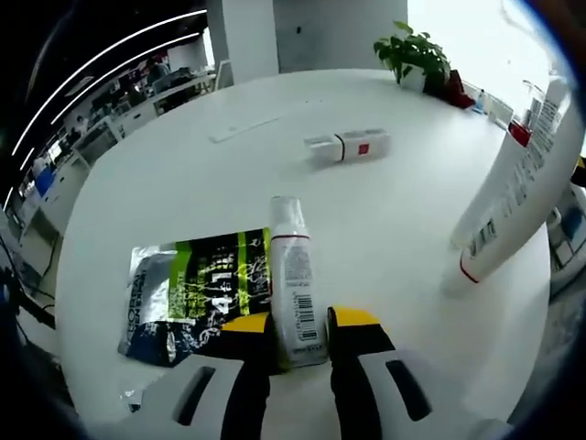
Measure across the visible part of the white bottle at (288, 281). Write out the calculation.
True size ≈ 2.4 cm
Edge pixels: (272, 285), (312, 277)
Size in pixels = √((312 − 272)² + (285 − 277)²) = 41 px
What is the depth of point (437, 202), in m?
0.18
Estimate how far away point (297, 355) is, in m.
0.08
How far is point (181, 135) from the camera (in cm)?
35.7
